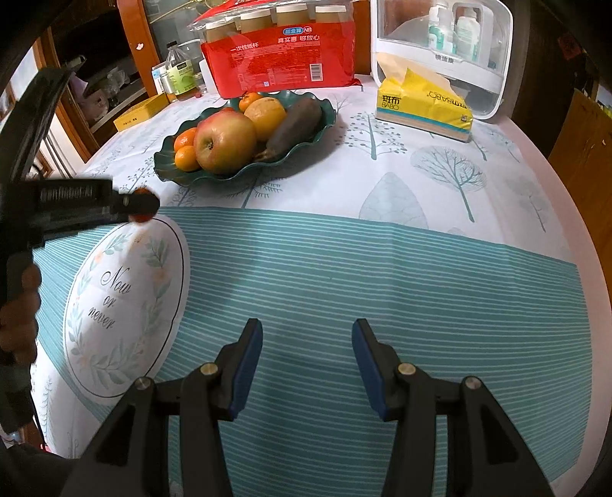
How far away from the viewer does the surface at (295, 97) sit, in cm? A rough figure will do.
Approximately 29 cm.
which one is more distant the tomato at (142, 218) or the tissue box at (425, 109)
The tissue box sits farther back.
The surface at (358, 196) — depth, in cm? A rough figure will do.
20 cm.
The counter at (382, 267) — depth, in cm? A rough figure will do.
That's 16 cm.
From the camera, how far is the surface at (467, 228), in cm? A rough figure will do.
17 cm from the camera.
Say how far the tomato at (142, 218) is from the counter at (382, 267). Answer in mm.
Looks like 194 mm.
